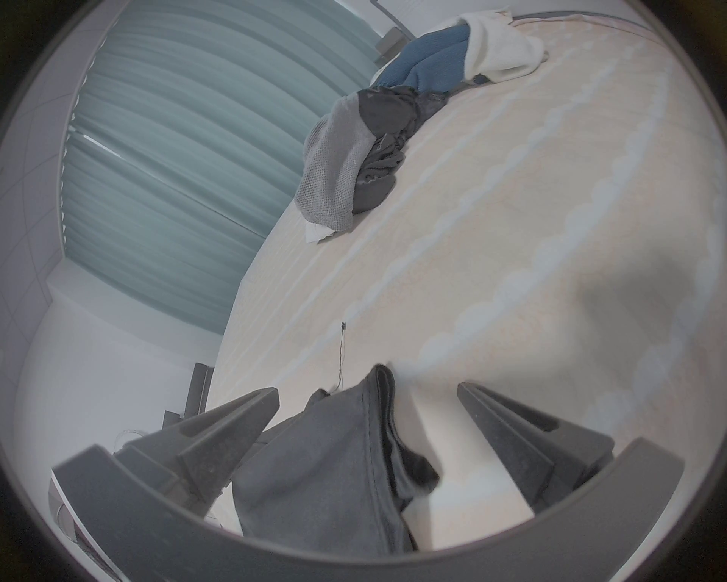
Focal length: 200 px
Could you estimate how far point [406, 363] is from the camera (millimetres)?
It's 122 mm away.
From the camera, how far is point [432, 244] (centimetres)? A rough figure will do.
That's 15 cm.
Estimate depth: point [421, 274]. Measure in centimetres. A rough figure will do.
Approximately 14 cm.
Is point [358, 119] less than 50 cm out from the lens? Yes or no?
yes
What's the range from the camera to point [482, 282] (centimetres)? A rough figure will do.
Depth: 10 cm.
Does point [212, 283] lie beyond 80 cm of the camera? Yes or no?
yes
